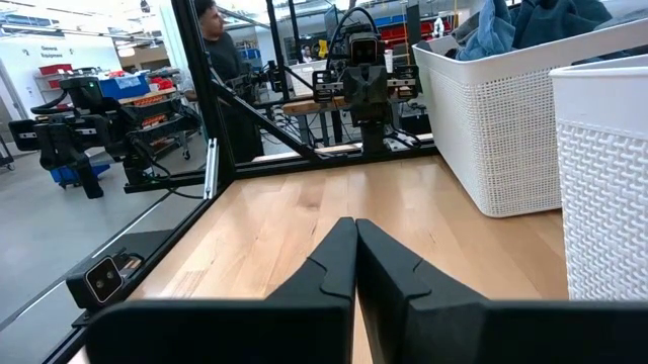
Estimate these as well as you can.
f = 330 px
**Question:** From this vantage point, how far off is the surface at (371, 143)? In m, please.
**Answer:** 0.756 meters

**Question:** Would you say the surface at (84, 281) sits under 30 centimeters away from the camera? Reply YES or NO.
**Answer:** NO

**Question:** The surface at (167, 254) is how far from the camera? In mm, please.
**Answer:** 520 millimeters

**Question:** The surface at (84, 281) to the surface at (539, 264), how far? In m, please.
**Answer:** 0.521 meters

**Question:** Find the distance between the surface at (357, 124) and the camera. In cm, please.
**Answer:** 73.9 centimeters

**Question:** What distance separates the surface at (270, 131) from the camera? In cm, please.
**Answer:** 83.8 centimeters

